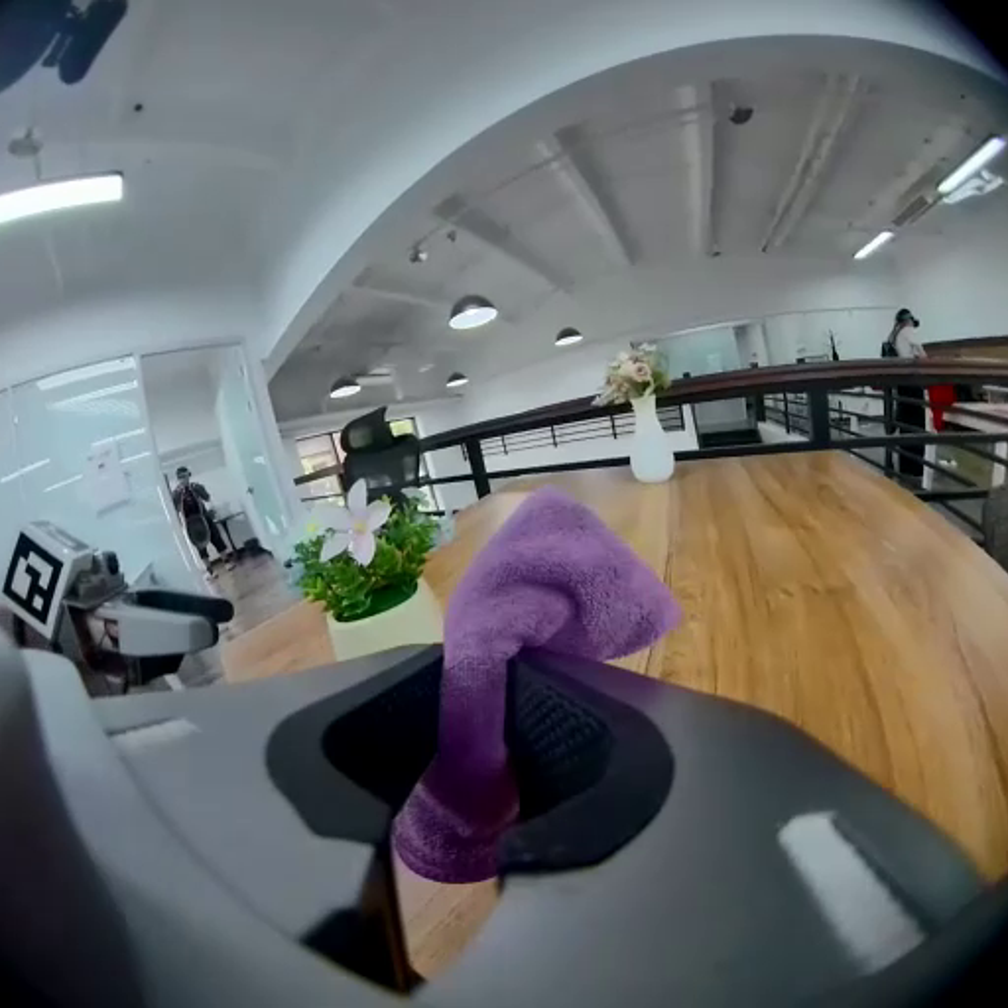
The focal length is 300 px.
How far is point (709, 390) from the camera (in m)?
0.686
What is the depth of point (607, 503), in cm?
60.7
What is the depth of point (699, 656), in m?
0.203
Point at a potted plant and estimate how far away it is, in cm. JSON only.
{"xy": [365, 597], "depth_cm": 27.1}
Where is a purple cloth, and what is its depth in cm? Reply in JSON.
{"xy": [554, 583], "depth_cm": 9.8}
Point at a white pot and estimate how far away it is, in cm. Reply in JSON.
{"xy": [414, 621], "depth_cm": 27.7}
